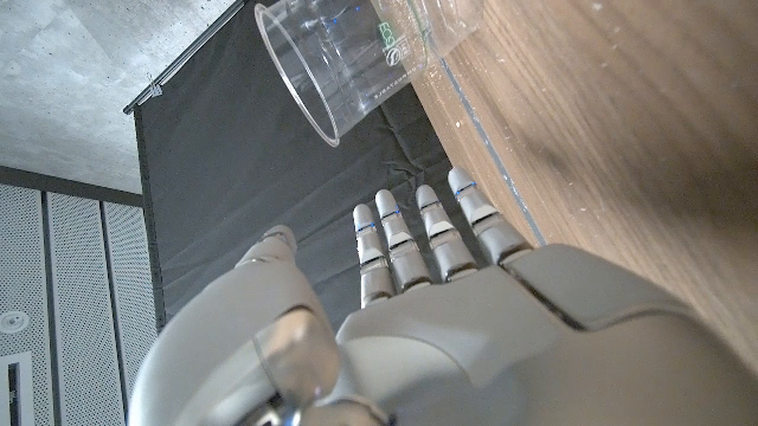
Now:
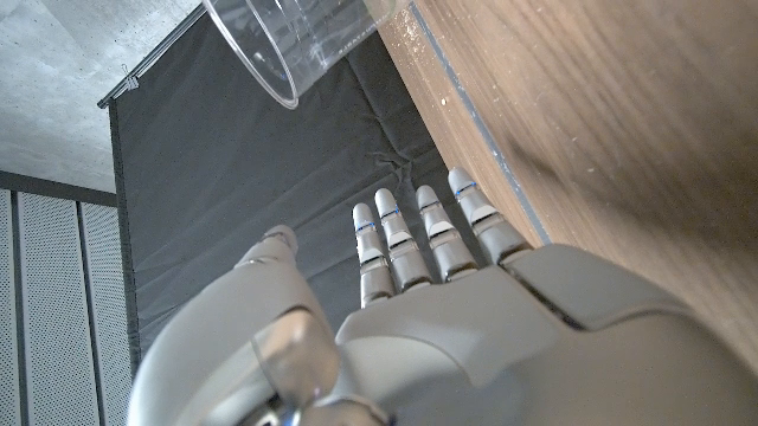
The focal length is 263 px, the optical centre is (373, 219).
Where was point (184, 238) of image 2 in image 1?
[208, 239]
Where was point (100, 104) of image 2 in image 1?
[125, 110]
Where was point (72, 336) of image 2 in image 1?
[98, 329]
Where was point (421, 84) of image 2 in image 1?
[435, 102]
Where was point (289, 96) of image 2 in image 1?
[333, 136]
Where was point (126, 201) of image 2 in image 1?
[152, 203]
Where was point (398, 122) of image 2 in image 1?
[412, 133]
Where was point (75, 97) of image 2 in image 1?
[101, 103]
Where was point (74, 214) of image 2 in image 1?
[97, 213]
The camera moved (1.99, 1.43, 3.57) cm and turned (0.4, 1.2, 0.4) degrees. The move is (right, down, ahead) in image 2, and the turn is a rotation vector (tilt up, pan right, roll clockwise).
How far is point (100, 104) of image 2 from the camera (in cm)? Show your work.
In image 1: (125, 110)
Lens distortion: small, but non-square pixels can throw off triangulation
Depth ≈ 94.9 cm
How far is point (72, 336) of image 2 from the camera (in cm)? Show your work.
In image 1: (98, 329)
Lens distortion: small, but non-square pixels can throw off triangulation
Depth ≈ 111.6 cm
